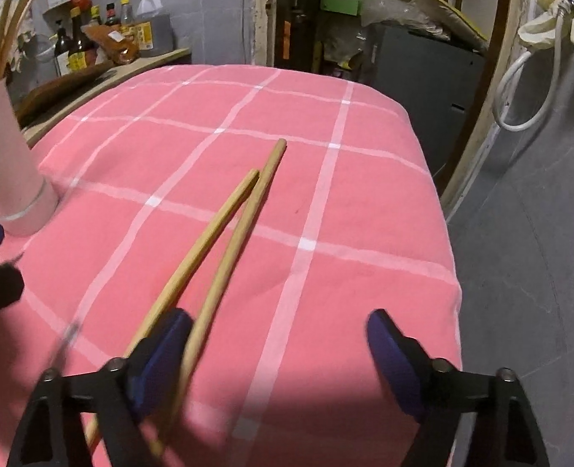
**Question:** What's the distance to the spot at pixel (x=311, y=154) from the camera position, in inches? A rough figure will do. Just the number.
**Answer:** 8

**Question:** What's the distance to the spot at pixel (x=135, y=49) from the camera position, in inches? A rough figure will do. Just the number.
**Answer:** 21

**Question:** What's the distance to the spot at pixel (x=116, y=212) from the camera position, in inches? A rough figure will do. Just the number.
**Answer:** 6

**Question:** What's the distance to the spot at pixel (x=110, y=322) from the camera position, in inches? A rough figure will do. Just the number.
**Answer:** 4

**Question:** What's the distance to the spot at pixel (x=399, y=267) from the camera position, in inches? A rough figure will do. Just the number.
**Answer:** 6

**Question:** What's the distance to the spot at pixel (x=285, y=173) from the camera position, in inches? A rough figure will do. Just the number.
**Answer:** 7

